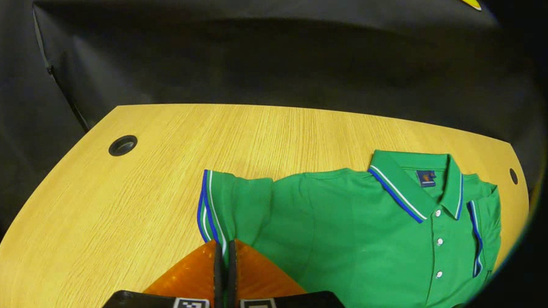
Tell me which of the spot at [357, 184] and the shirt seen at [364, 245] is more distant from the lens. the spot at [357, 184]
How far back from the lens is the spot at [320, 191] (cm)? roughly 21.1 cm
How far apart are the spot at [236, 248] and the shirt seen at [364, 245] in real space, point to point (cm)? roughly 12.1 cm
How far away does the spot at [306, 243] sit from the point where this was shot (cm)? roughly 16.0 cm
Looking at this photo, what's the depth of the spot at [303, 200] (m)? roughly 0.201 m
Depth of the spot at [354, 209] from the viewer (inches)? roughly 7.5 in
